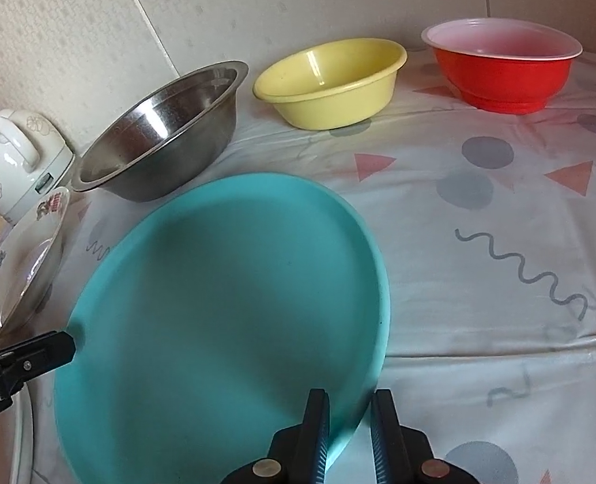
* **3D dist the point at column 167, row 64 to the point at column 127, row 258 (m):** 0.324
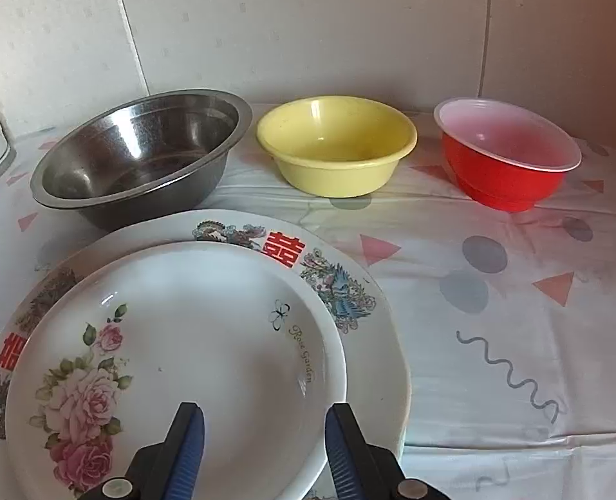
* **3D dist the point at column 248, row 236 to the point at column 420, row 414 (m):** 0.124
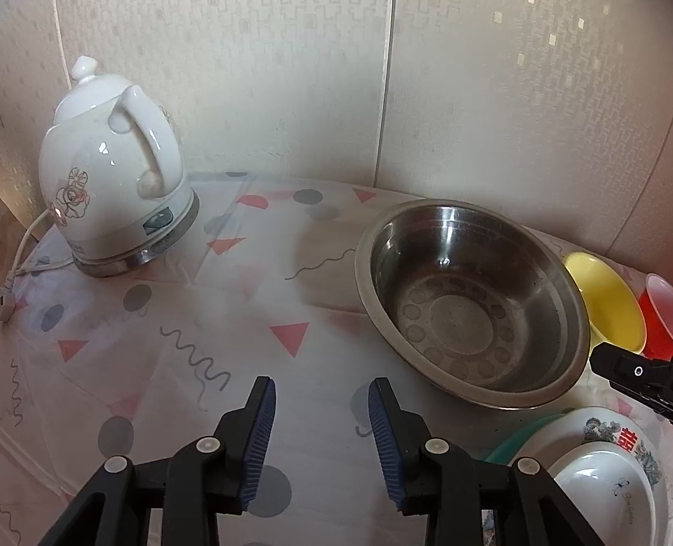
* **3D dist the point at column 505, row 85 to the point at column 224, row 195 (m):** 0.324
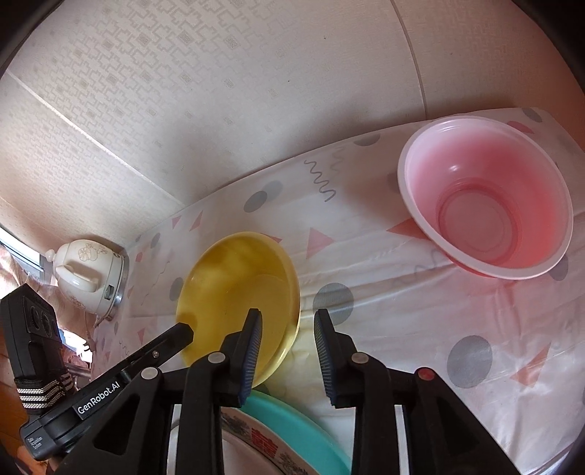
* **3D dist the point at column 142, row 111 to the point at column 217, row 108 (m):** 0.099
